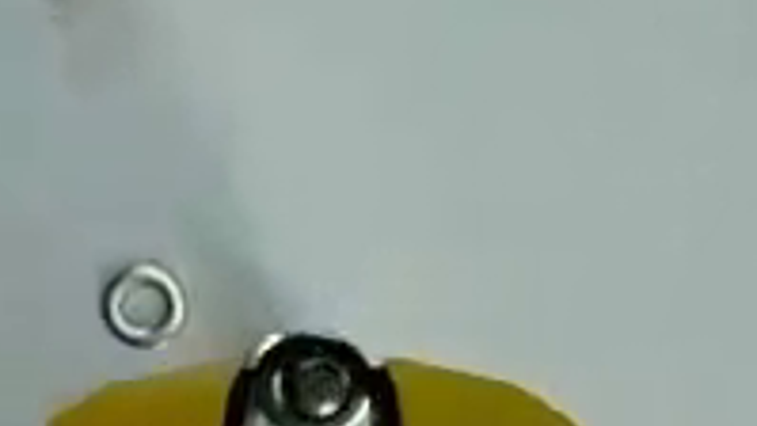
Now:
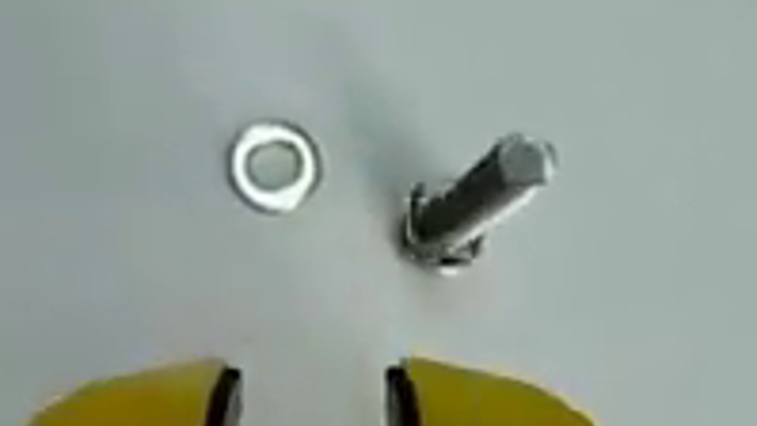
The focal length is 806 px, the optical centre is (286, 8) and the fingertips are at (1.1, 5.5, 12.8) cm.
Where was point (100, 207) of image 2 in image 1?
out of view
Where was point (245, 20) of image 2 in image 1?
[129, 167]
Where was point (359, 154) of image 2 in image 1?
[225, 293]
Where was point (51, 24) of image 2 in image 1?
out of view
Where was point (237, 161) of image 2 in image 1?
[112, 301]
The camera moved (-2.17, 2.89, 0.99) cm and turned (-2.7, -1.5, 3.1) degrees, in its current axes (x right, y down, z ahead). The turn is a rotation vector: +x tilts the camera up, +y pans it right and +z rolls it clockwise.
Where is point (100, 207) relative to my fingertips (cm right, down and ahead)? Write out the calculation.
Match in image 1: out of view, so can't triangulate
Depth ≈ 16.2 cm
Right of the camera ≈ -3.9 cm
Down from the camera ≈ 4.2 cm
Offset = (right, down, depth) − fingertips = (-3.9, 4.2, 16.2) − (1.1, 5.5, 12.8) = (-5.0, -1.3, 3.4) cm
Between the fingers? no
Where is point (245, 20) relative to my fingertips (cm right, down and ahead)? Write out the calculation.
Match in image 1: (129, 167)
Lens distortion: small
With the camera's turn undone = (129, 167) rotated by (2.7, 1.5, -3.1) degrees = (160, 135)
Disparity in y = 135 − 20 = 115 px
Pixels from centre = 135 − 8 = 127 px
Depth = (focal length × move down − pixels from centre × move ahead) ÷ disparity = (806 × 2.89 − 127 × 0.99) ÷ 115 = (2329.34 − 125.73) ÷ 115 = 2203.61 ÷ 115 = 19.2 cm
Right of the camera = (x − centre x) × depth ÷ focal length = (245 − 286) × 19.2 ÷ 806 = -1.0 cm
Down from the camera = (y − centre y) × depth ÷ focal length = (20 − 8) × 19.2 ÷ 806 = 0.3 cm
Offset = (right, down, depth) − fingertips = (-1.0, 0.3, 19.2) − (1.1, 5.5, 12.8) = (-2.1, -5.2, 6.4) cm
Between the fingers? no
